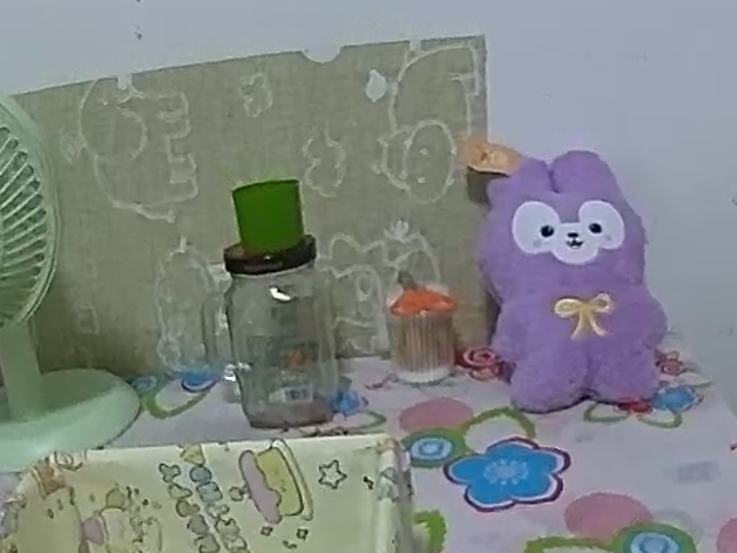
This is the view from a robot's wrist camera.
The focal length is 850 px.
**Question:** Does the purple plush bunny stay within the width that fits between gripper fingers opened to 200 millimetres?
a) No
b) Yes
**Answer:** b)

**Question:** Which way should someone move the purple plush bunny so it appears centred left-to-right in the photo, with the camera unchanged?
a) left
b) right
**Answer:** a)

